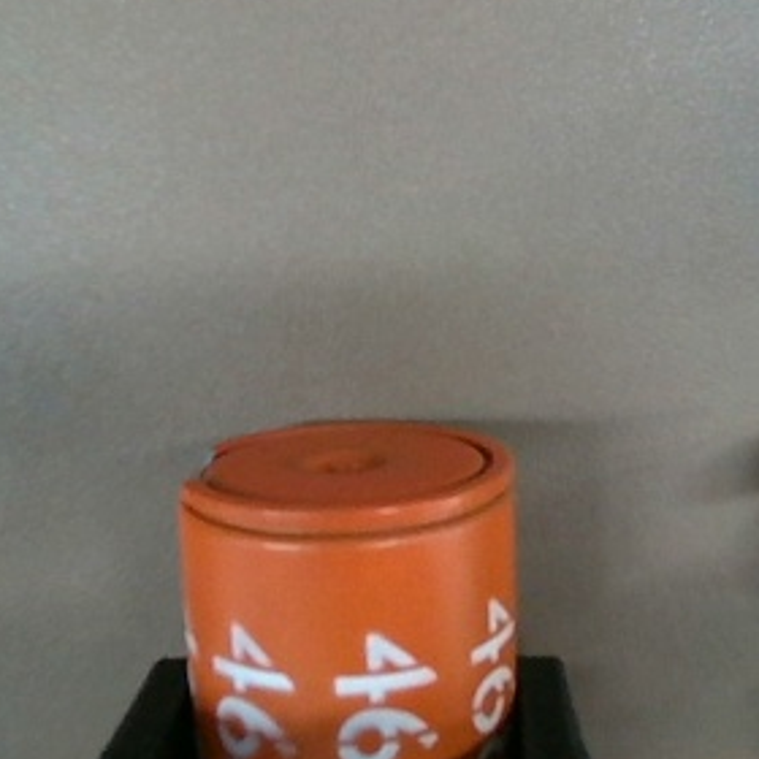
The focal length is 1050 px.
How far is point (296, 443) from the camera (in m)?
0.153
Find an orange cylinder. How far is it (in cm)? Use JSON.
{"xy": [351, 687], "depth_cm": 12.5}
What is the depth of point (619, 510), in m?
0.163
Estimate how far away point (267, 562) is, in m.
0.125
